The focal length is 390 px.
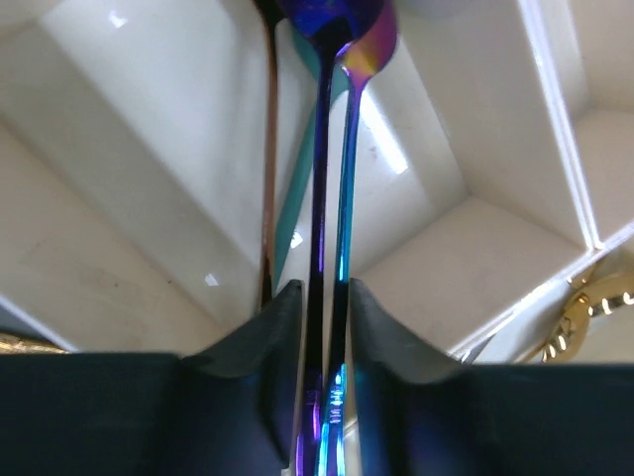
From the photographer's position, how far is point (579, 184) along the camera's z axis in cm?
12.0

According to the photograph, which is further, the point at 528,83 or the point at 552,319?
the point at 552,319

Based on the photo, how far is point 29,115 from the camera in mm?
132

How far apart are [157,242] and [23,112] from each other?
0.064 m

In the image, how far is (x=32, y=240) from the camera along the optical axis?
0.133 m

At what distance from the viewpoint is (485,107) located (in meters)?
0.132

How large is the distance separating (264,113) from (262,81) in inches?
0.46

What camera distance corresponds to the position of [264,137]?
6.12 inches

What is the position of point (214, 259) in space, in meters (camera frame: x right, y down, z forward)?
(-0.048, 0.009, 0.171)

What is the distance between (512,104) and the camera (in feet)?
0.387

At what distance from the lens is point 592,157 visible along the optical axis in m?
0.168

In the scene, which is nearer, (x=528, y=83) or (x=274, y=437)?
(x=274, y=437)

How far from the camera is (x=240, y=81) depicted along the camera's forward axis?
5.70 inches

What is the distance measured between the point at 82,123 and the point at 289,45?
0.263 feet

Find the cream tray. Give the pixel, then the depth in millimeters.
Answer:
(120,149), 144 millimeters

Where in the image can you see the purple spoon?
(322, 198)

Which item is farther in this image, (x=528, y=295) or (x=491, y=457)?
(x=528, y=295)

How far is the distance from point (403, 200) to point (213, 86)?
0.096 metres

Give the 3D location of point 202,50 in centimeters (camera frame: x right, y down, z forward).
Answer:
(-4.3, -6.8, 13.8)
